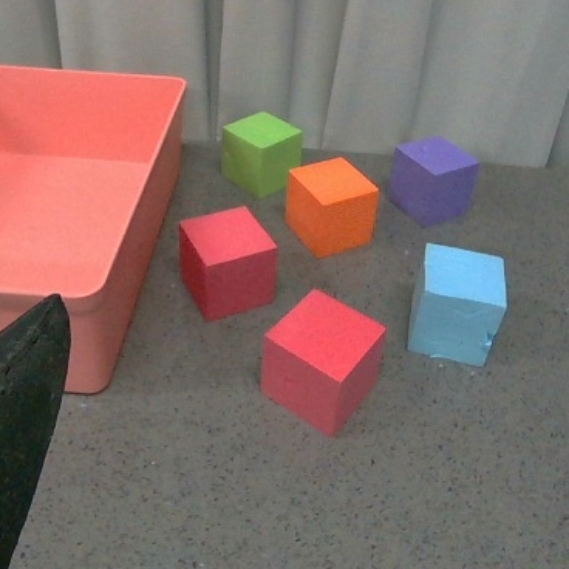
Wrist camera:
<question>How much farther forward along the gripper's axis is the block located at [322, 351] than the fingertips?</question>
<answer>216 mm.</answer>
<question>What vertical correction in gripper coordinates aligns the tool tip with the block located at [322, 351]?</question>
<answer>210 mm down.</answer>
